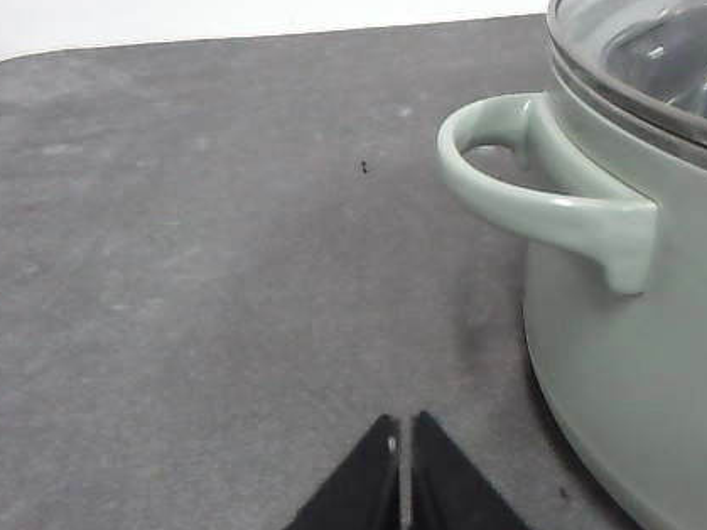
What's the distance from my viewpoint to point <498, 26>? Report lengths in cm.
about 70 cm
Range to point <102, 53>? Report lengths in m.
about 0.74 m
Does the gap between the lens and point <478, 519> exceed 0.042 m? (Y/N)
Y
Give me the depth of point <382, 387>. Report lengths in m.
about 0.31 m
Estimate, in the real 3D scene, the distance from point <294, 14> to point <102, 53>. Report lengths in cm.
about 18 cm
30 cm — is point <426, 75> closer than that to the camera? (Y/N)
N
